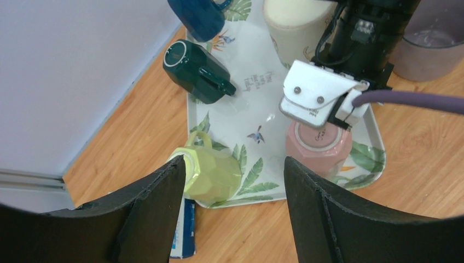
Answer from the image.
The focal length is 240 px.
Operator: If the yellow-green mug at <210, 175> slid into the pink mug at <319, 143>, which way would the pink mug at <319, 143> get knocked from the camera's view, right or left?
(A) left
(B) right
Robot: (B) right
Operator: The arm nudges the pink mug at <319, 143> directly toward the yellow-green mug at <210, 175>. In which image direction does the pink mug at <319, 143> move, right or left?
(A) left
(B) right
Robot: (A) left
